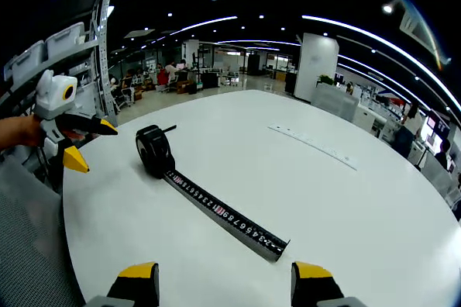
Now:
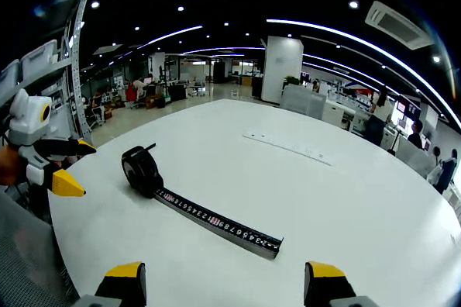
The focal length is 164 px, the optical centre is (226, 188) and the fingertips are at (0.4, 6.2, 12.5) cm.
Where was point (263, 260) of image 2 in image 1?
[264, 261]
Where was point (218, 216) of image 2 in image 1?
[223, 206]
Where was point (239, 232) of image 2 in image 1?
[243, 226]
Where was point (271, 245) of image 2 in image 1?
[275, 246]
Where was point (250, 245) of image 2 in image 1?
[252, 242]
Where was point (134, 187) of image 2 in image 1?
[145, 166]
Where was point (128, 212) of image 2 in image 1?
[136, 190]
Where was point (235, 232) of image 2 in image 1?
[239, 225]
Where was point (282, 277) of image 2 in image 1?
[283, 281]
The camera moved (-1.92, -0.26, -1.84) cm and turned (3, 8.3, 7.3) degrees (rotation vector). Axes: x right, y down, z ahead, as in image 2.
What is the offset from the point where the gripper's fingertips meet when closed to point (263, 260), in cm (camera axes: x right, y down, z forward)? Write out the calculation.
Match in image 1: (264, 261)
Lens distortion: small
Corrected for the turn = (264, 261) rotated by (-3, -8.3, -7.3) degrees = (250, 265)
Shift in x = 250 - 263 = -13 px
Pixels from centre = 250 - 226 = 24 px
Depth = (focal length * move right - pixels from centre * move ahead) / shift = (164 * (-1.92) - 24 * (-1.84)) / (-13) = (-314.88 - (-44.16)) / (-13) = -270.72 / (-13) = 20.8 cm
Right of the camera: about 5.1 cm
Down from the camera: about 10.0 cm
From the fingertips = (right, down, depth) - fingertips = (5.1, 10.0, 20.8) - (0.4, 6.2, 12.5) = (4.7, 3.8, 8.3) cm
Is that point where the fingertips would close? no
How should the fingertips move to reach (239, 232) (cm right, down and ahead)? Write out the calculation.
Match in image 1: (243, 226)
Lens distortion: small
Corrected for the turn = (243, 226) rotated by (-3, -8.3, -7.3) degrees = (225, 234)
Shift in x = 225 - 239 = -14 px
Pixels from centre = 225 - 226 = -1 px
Depth = (focal length * move right - pixels from centre * move ahead) / shift = (164 * (-1.92) - (-1) * (-1.84)) / (-14) = (-314.88 - 1.84) / (-14) = -316.72 / (-14) = 22.6 cm
Right of the camera: about 1.9 cm
Down from the camera: about 6.2 cm
From the fingertips = (right, down, depth) - fingertips = (1.9, 6.2, 22.6) - (0.4, 6.2, 12.5) = (1.5, 0.0, 10.1) cm
Is that point where the fingertips would close? no
